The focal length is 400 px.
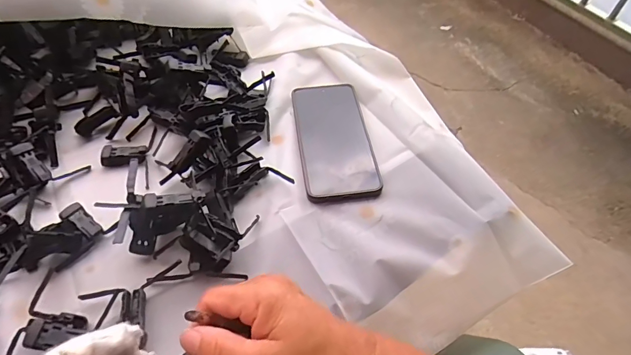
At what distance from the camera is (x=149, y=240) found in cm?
35.2

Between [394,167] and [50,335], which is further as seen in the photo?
[394,167]

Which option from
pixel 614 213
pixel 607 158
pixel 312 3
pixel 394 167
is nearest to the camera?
pixel 394 167

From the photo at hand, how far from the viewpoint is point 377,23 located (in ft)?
5.636

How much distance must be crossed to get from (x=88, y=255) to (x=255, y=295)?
203 millimetres

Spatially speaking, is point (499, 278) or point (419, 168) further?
point (419, 168)

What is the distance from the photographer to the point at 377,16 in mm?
1736

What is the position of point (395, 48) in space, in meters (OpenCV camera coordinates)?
(0.298, -0.482, 1.488)

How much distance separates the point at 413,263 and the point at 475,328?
617mm

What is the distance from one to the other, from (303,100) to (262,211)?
0.160m

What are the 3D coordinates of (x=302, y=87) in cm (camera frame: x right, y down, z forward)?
(-1.5, -11.0, 49.0)

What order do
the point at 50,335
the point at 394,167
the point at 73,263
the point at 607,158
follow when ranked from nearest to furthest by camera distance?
the point at 50,335 → the point at 73,263 → the point at 394,167 → the point at 607,158

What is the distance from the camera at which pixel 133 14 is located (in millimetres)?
476

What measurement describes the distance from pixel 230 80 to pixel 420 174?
0.248 metres

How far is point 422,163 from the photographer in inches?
16.56

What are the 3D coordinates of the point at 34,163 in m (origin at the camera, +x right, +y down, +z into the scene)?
(-0.274, -0.014, 0.388)

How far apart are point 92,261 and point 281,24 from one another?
376 mm

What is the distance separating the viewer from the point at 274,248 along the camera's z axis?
14.21 inches

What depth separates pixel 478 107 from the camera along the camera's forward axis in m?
1.309

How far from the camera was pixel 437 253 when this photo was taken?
14.20 inches

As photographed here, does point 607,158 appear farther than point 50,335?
Yes

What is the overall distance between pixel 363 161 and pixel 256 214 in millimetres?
126

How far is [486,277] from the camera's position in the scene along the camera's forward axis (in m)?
0.356
